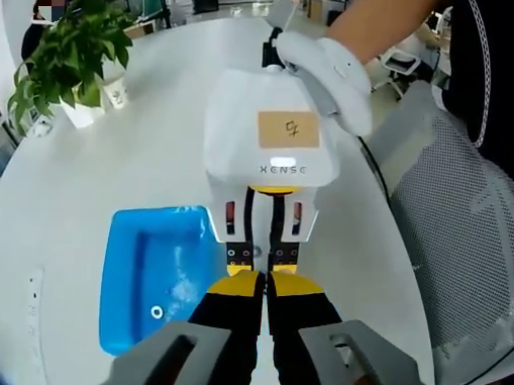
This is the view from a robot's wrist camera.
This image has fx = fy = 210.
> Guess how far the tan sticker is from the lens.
8.3 cm.
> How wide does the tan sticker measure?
About 1.5 cm.
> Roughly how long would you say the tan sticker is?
2.4 cm end to end.
